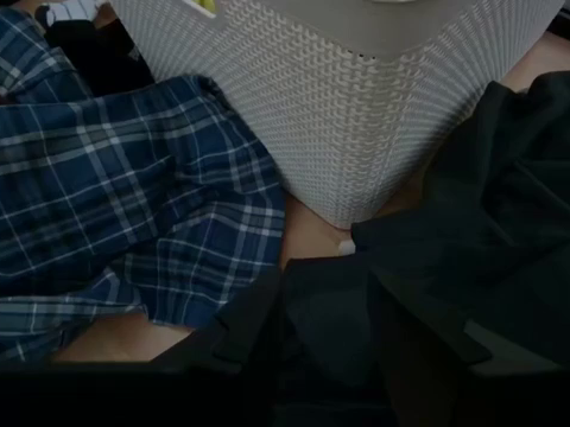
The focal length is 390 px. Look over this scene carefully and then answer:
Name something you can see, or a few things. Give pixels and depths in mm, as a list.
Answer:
- garment (536,201): 225 mm

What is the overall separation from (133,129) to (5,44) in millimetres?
119

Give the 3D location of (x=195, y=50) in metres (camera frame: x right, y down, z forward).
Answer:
(-0.059, -0.108, 0.255)

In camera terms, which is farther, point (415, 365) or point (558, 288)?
point (558, 288)

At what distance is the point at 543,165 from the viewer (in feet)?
0.789

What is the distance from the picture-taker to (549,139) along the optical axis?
26.3 cm

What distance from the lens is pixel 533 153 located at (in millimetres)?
257

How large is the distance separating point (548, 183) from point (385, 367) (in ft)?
0.674

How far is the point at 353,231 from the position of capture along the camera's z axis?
236 millimetres

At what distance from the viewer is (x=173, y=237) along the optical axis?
0.304 meters

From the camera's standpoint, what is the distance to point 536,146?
0.850 ft

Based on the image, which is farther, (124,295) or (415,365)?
(124,295)

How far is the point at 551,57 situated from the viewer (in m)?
0.397

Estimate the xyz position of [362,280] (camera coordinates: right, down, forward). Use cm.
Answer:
(4.3, 3.7, 21.4)

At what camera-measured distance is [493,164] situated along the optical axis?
24.5 cm

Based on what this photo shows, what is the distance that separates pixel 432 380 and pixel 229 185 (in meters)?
0.258

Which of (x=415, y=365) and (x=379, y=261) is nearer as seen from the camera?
(x=415, y=365)

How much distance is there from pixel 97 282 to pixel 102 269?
0.043ft
